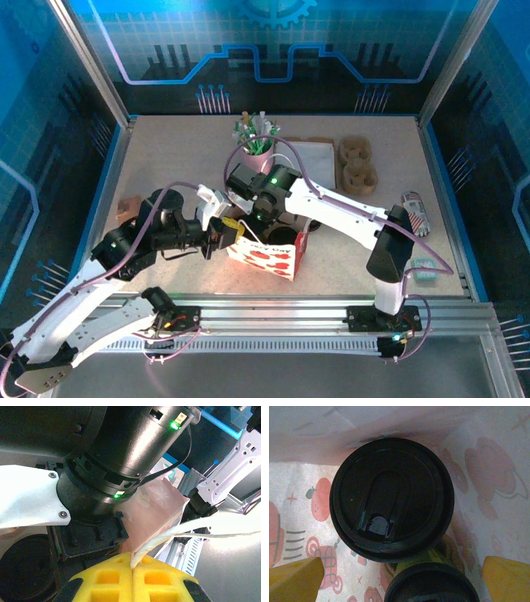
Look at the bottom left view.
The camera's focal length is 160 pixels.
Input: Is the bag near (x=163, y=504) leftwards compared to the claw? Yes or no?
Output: no
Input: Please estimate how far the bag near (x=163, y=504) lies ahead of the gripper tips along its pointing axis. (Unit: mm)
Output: 134 millimeters
